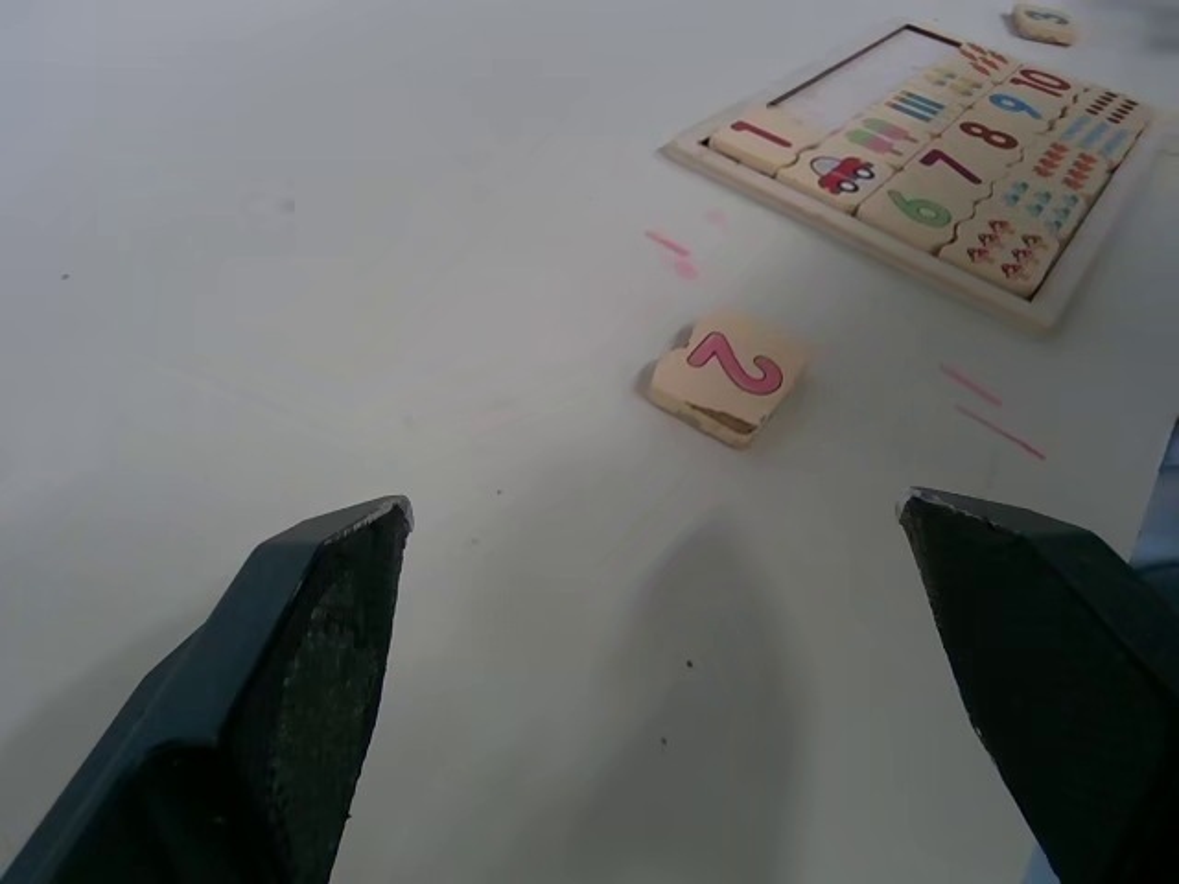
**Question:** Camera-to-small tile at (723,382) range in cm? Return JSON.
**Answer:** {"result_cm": 16.5}

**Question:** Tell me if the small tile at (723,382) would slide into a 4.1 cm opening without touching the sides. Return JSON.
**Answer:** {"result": true}

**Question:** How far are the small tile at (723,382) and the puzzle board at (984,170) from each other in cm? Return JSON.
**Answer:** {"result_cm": 15.5}

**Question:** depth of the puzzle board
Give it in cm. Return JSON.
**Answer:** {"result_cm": 24.7}

